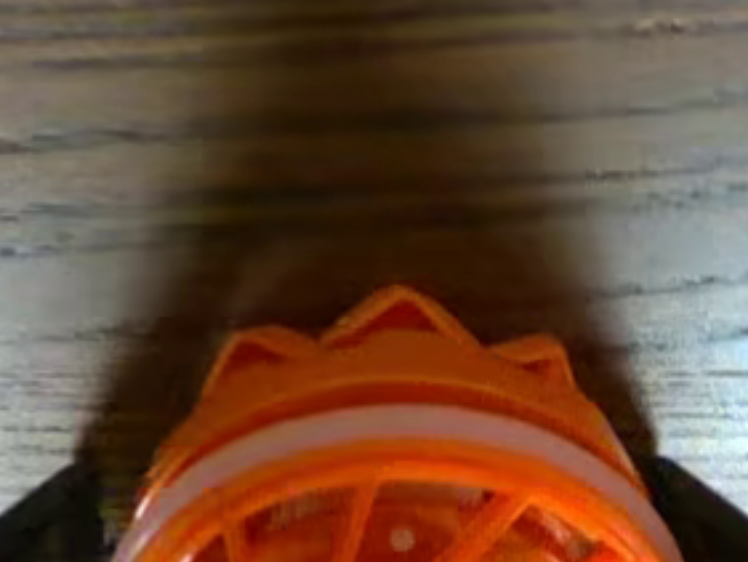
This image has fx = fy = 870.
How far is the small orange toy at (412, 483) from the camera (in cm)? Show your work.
Real size ≈ 4.3 cm
Edges: (150, 483), (640, 483)
Size in the image = 640 - 150 = 490 px
Depth = focal length * real size / size in the image = 870 * 4.3 / 490 = 7.6 cm
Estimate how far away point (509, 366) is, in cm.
7.9
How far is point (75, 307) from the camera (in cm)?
8.8
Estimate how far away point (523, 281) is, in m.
0.09
